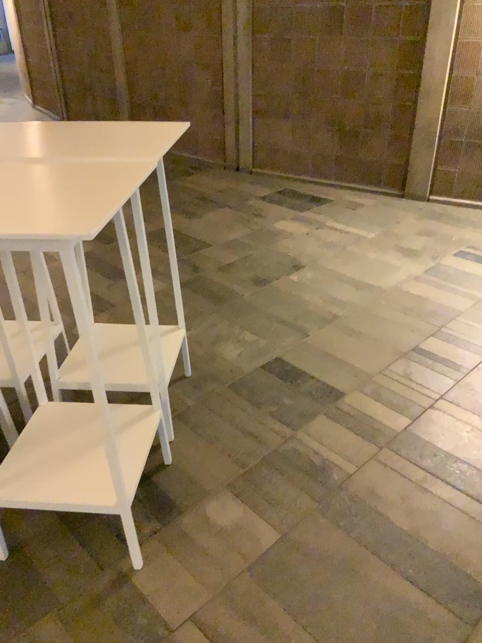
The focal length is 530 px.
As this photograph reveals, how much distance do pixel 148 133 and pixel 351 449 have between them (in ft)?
4.86

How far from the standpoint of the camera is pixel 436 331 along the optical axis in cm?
294

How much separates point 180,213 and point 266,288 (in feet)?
5.35

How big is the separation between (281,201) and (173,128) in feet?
9.87

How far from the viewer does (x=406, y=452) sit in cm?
217

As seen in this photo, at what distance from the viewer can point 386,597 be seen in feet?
5.36

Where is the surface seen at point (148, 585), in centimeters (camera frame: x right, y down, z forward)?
(-29, 85, 168)

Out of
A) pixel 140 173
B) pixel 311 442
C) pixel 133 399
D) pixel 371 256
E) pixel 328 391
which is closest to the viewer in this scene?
pixel 140 173

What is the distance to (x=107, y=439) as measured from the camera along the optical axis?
70.9 inches

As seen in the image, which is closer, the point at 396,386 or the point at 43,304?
the point at 43,304

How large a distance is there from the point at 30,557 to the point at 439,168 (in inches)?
171

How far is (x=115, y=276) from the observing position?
141 inches

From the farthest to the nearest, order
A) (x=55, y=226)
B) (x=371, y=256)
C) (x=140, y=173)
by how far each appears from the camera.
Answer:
(x=371, y=256) → (x=140, y=173) → (x=55, y=226)

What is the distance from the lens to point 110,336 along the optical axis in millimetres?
2418

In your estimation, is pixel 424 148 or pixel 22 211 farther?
pixel 424 148

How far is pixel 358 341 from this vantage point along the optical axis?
288 cm

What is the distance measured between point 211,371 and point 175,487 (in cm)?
75

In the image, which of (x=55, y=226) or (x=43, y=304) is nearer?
(x=55, y=226)

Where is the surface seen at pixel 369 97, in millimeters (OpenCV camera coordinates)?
(1150, -1929, 4754)

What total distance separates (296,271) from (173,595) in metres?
2.41

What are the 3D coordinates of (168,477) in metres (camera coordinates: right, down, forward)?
(-0.28, 0.63, 2.07)

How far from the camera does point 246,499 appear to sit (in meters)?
1.97

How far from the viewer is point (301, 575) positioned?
1.70 meters
